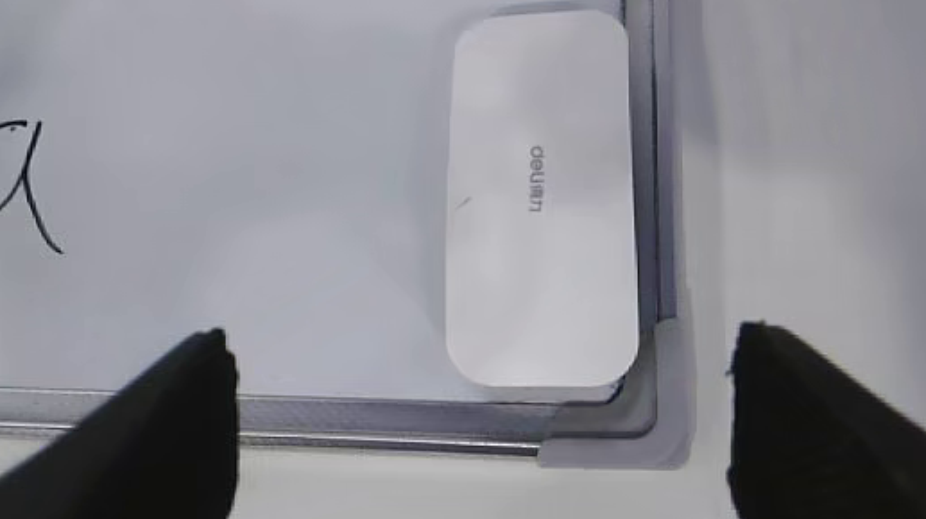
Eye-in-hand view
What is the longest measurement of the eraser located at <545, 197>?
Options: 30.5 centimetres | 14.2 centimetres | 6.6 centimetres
14.2 centimetres

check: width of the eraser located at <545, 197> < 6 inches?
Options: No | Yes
Yes

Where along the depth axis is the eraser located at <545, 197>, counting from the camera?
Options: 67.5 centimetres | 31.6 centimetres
31.6 centimetres

